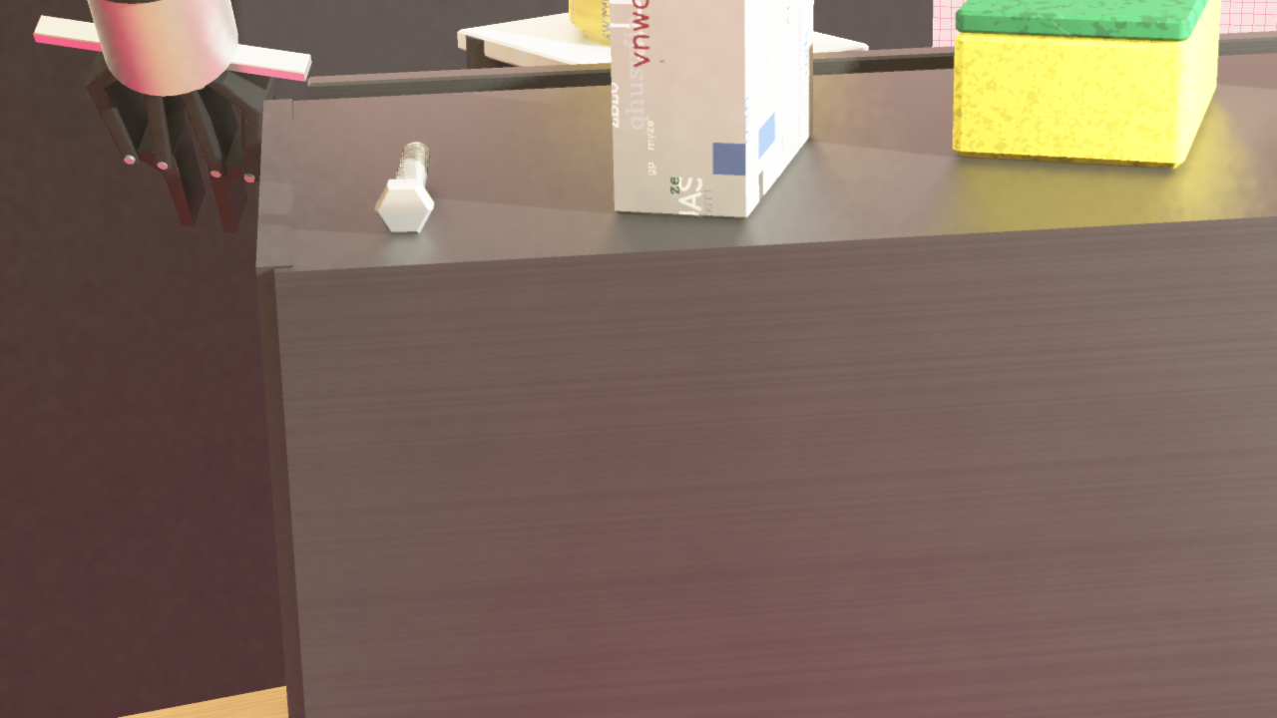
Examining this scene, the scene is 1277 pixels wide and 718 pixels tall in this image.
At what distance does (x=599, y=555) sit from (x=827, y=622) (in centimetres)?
6.2

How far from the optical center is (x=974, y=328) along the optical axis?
0.62 m

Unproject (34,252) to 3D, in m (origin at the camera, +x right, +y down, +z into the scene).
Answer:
(-0.311, -0.055, 1.305)

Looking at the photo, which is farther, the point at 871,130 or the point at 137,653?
the point at 137,653

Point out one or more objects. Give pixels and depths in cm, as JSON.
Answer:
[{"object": "bolt", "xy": [407, 193], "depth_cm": 62.3}]

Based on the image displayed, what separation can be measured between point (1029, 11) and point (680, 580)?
0.18 meters

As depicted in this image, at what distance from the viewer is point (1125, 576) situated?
2.141 ft

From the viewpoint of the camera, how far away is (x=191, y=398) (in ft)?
4.46

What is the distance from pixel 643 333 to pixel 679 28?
7.6cm

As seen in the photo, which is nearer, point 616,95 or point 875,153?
point 616,95

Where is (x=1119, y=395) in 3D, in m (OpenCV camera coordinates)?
(0.121, 0.009, 0.636)

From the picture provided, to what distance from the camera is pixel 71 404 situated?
133.7 centimetres

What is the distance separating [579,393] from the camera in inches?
24.30

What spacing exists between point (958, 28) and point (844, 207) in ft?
0.23

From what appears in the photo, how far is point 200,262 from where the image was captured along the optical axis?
1340 millimetres

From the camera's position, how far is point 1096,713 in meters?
0.66

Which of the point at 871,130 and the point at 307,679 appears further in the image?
the point at 871,130

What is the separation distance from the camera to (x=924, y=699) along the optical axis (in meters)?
0.66
